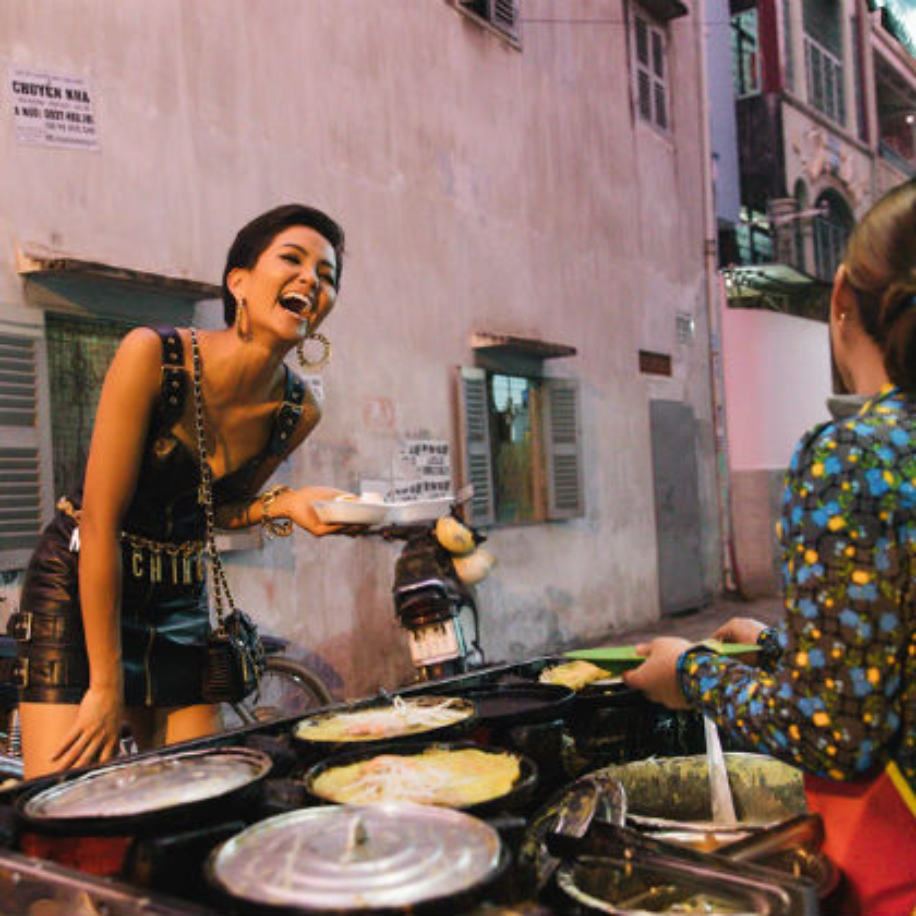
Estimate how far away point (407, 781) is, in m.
1.584
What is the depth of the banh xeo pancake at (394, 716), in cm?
191.1
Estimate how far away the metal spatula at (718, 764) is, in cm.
172.7
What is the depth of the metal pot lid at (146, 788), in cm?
153.8
